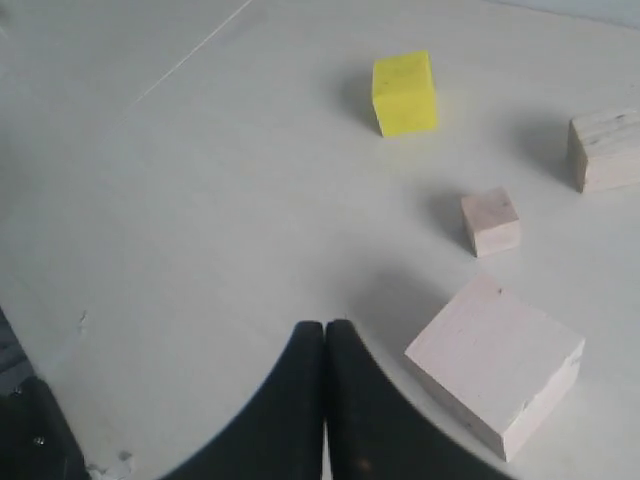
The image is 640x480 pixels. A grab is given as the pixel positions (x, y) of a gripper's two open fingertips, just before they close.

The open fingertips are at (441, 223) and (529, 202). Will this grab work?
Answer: Yes

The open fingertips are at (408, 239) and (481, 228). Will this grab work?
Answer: No

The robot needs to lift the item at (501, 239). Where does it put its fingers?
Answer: [[456, 238], [525, 218]]

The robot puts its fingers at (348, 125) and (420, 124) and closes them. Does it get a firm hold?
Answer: No

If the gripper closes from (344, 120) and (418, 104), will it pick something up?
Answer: No

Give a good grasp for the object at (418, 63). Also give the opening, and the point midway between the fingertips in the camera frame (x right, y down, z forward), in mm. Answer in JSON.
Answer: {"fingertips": [[369, 103], [442, 87]], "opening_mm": 82, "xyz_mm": [99, -143, 563]}

